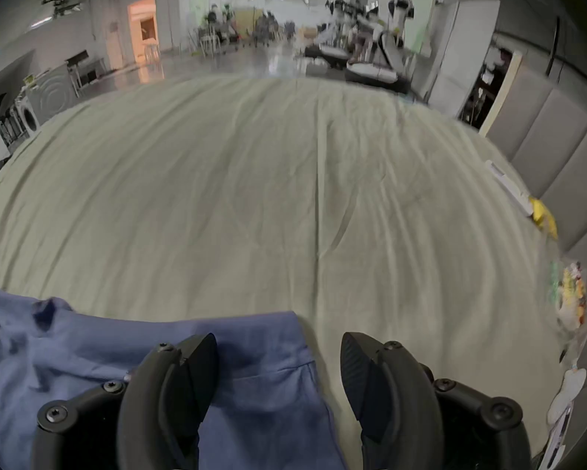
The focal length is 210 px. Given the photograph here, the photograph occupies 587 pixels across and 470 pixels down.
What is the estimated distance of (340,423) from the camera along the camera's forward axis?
9.2 centimetres

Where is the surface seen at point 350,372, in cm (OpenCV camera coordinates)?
(3.2, 7.4, 9.6)

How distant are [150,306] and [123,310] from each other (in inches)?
0.95

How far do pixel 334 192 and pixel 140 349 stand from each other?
208mm

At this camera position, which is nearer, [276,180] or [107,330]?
[107,330]

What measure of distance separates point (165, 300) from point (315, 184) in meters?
0.165

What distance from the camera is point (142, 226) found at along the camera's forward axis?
155mm

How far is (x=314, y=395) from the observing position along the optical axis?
98 millimetres

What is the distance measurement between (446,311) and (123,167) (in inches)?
14.81

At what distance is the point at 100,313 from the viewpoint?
0.349ft

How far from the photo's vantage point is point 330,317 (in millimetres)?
132

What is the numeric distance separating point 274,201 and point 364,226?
82 millimetres

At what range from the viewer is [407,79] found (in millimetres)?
1688

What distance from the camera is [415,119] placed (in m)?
0.382

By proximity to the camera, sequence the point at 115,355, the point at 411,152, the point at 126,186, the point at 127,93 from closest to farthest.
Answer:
the point at 115,355
the point at 126,186
the point at 411,152
the point at 127,93

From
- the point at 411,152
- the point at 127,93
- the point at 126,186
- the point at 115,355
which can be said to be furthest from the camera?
the point at 127,93

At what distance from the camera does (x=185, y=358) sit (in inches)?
2.87

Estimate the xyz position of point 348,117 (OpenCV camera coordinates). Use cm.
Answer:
(9.6, -20.2, 32.0)

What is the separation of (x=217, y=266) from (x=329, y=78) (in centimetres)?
296.2

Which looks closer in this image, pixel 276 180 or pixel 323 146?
pixel 276 180

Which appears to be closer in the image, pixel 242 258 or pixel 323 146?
pixel 242 258

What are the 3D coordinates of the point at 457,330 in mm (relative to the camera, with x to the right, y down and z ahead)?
(139, 76, 129)

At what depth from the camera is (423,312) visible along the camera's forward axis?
0.138 m
